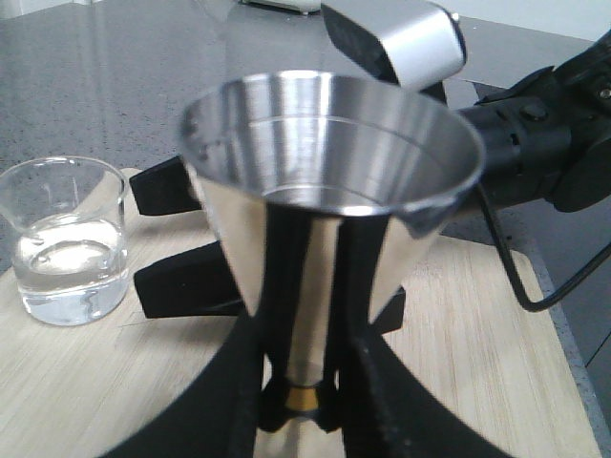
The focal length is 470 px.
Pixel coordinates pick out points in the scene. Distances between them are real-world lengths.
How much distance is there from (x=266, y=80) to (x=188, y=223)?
189 mm

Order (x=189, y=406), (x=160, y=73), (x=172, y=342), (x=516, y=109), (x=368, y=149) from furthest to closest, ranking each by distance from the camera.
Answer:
(x=160, y=73) → (x=516, y=109) → (x=172, y=342) → (x=368, y=149) → (x=189, y=406)

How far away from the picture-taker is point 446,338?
0.236 meters

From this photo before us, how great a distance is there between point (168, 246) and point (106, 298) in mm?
51

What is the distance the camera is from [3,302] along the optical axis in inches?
8.35

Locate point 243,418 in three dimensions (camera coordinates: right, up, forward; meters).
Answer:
(-0.009, -0.031, 0.071)

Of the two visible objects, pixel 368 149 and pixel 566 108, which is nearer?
pixel 368 149

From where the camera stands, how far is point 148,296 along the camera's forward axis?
0.612 feet

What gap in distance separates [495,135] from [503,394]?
0.389 ft

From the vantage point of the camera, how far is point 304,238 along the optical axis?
0.224 feet

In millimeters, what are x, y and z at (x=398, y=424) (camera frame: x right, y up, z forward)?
(14, -31, 69)

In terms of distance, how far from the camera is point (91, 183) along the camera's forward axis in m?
0.209

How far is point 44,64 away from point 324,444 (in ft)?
1.762

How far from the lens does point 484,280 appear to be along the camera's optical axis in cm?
28.1

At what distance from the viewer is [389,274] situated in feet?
0.260

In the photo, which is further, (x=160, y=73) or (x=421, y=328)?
(x=160, y=73)

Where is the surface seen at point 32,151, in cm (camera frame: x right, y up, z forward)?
(-20.4, 4.4, 35.5)

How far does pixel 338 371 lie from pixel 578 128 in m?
0.205

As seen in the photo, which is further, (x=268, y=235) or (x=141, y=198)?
(x=141, y=198)

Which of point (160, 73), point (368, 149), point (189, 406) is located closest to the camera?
point (189, 406)

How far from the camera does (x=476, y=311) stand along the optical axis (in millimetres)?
257

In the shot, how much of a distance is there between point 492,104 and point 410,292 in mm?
107

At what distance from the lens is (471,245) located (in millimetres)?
308
